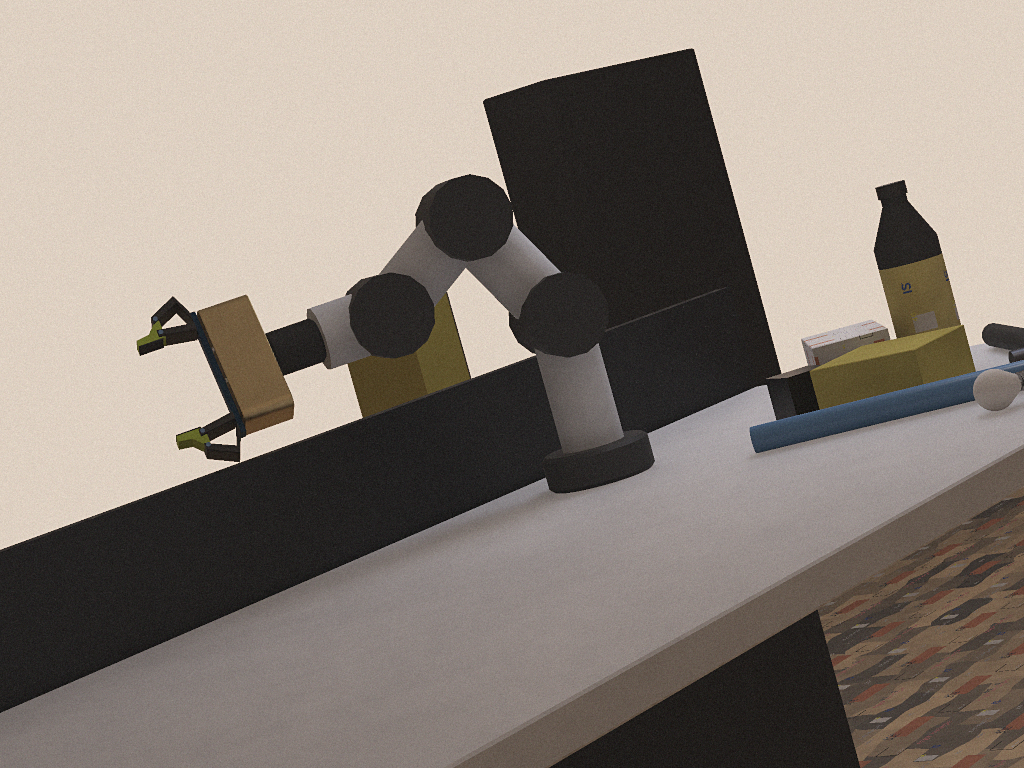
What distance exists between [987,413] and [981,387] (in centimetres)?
2.8

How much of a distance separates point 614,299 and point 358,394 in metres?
1.30

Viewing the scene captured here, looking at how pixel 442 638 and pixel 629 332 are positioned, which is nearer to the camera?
pixel 442 638

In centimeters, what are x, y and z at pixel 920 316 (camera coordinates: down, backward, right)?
(-6.7, -225.1, 40.3)

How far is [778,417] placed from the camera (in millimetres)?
2241

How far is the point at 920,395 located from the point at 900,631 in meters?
2.23

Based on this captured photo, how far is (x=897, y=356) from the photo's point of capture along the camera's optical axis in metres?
2.10

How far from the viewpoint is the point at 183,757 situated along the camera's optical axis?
1.44m

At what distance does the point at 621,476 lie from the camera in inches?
85.24

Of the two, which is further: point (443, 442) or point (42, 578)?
point (443, 442)

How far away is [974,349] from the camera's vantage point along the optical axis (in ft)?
7.95

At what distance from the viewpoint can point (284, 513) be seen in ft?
6.84

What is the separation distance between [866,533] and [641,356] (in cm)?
97.2

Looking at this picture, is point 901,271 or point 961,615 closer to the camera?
point 901,271

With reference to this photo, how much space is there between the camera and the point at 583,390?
2.18m

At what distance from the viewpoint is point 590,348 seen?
7.104 ft

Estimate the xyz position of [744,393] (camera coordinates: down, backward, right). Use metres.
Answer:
(0.011, -2.617, 0.267)
